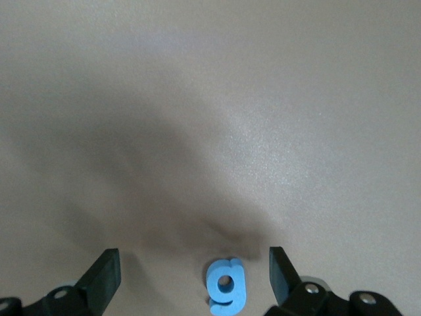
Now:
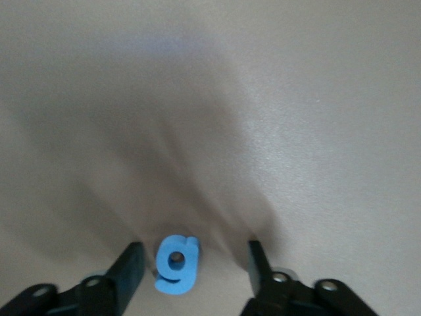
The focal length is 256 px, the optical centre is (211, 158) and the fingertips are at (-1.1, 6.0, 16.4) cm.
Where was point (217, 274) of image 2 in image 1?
[263, 288]
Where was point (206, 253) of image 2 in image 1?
[249, 271]
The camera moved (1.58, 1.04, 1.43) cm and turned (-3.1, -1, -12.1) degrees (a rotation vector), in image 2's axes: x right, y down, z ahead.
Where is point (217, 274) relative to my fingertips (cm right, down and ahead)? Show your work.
Same point in image 1: (263, 288)
Lens distortion: small
Corrected for the turn = (263, 288) rotated by (3.1, 1, 12.1) degrees = (240, 280)
Parallax in x = 240 - 217 = 23 px
Pixels from centre = 240 - 211 = 29 px
Depth = (focal length * move right - pixels from centre * move ahead) / parallax = (256 * 1.58 - 29 * 1.43) / 23 = (404.48 - 41.47) / 23 = 363.01 / 23 = 15.8 cm
Right of the camera = (x - centre x) * depth / focal length = (217 - 211) * 15.8 / 256 = 0.4 cm
Down from the camera = (y - centre y) * depth / focal length = (274 - 158) * 15.8 / 256 = 7.2 cm
Offset = (right, down, depth) - fingertips = (0.4, 7.2, 15.8) - (-1.1, 6.0, 16.4) = (1.5, 1.2, -0.6) cm
Is that point where the fingertips would close? maybe
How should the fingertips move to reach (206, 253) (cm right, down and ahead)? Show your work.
Same point in image 1: (249, 271)
Lens distortion: small
Corrected for the turn = (249, 271) rotated by (3.1, 1, 12.1) degrees = (230, 261)
Parallax in x = 230 - 206 = 24 px
Pixels from centre = 230 - 211 = 19 px
Depth = (focal length * move right - pixels from centre * move ahead) / parallax = (256 * 1.58 - 19 * 1.43) / 24 = (404.48 - 27.17) / 24 = 377.31 / 24 = 15.7 cm
Right of the camera = (x - centre x) * depth / focal length = (206 - 211) * 15.7 / 256 = -0.3 cm
Down from the camera = (y - centre y) * depth / focal length = (253 - 158) * 15.7 / 256 = 5.8 cm
Offset = (right, down, depth) - fingertips = (-0.3, 5.8, 15.7) - (-1.1, 6.0, 16.4) = (0.8, -0.2, -0.7) cm
Is that point where the fingertips would close? yes
